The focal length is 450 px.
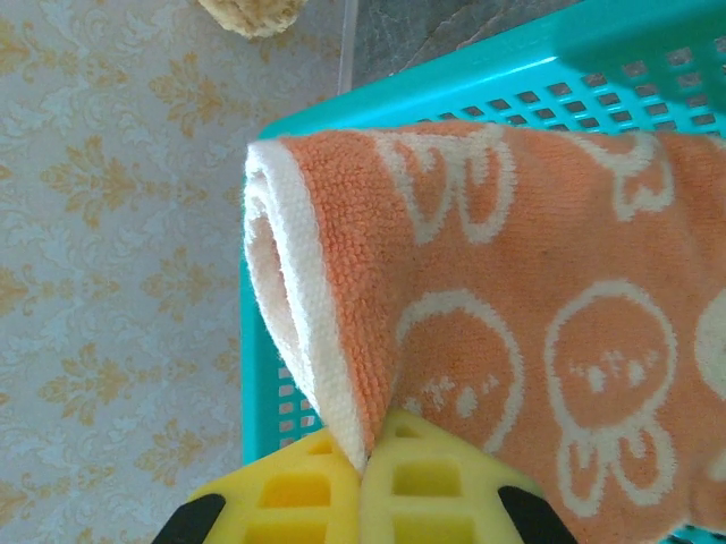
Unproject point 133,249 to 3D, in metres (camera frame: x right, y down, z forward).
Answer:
(-0.160, -0.017, 0.317)

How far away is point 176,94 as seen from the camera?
32.0 cm

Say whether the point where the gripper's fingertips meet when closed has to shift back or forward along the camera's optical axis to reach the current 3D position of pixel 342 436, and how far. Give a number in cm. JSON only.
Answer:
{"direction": "back", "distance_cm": 2.0}

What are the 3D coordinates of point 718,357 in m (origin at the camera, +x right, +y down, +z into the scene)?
(0.107, 0.025, 0.131)

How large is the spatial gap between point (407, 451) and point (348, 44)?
36.0 centimetres

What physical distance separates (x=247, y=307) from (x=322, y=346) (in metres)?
0.19

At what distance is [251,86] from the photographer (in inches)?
14.10

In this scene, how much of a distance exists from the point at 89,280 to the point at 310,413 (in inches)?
6.94

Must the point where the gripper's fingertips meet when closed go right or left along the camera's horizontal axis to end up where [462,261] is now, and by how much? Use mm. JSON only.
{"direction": "right", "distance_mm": 22}

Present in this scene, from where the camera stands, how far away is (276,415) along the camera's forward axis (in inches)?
9.99

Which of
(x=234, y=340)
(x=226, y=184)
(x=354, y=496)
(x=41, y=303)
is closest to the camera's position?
(x=354, y=496)

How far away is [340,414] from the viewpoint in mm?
73

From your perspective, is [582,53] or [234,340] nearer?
[582,53]

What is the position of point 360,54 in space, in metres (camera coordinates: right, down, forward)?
(0.002, -0.163, 0.332)

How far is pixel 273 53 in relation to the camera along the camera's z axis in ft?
1.20

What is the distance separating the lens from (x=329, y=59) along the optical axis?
404 millimetres

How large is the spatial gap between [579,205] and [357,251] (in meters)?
0.07

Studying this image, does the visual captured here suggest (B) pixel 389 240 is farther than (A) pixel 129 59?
No

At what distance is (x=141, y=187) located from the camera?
0.31 meters

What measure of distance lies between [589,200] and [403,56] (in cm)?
22.9

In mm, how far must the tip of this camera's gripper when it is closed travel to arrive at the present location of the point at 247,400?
175

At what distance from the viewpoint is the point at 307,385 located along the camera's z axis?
0.08 metres

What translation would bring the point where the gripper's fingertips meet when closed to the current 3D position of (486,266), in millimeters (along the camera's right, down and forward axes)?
(28, -36, 8)

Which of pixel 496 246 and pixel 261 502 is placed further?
pixel 496 246

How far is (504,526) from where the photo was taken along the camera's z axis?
0.181 feet

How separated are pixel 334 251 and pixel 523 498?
0.152 ft

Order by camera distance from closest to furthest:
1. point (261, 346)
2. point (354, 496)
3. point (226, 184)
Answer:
point (354, 496)
point (261, 346)
point (226, 184)
